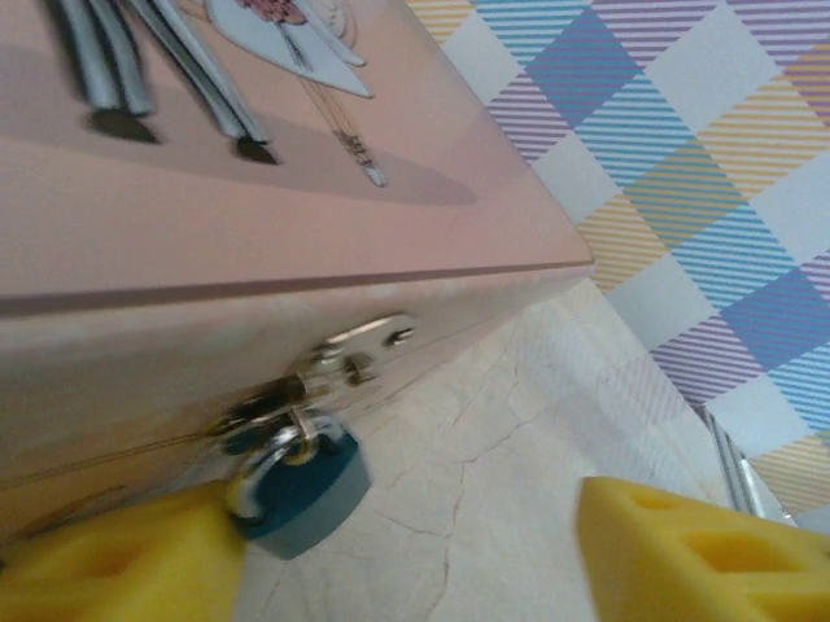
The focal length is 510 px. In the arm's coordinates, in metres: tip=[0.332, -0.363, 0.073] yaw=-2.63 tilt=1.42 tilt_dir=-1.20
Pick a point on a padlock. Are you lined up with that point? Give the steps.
Padlock: pixel (305, 477)
Where the gripper would land if lowered vertically: (258, 596)
Offset right in the image ≈ -0.020 m (measured parallel to the ground, though from here the point appears right of the landing spot)
Offset up in the image ≈ 0.000 m
Image right, in the arm's axes = (cos(yaw), sin(yaw)) = (cos(-2.63), sin(-2.63)) = (-0.872, -0.490)
Image up, in the arm's axes = (-sin(yaw), cos(yaw)) = (0.490, -0.872)
Move = offset right * image right + offset up * image up = -0.020 * (-0.872, -0.490) + 0.000 * (0.490, -0.872) = (0.017, 0.010) m
Target = tip + move = (0.332, -0.363) + (0.017, 0.010) = (0.349, -0.353) m
Distance to move = sqrt(0.017^2 + 0.010^2) = 0.01972 m
Lined up (within 0.02 m)? 0.01972 < 0.02, so yes
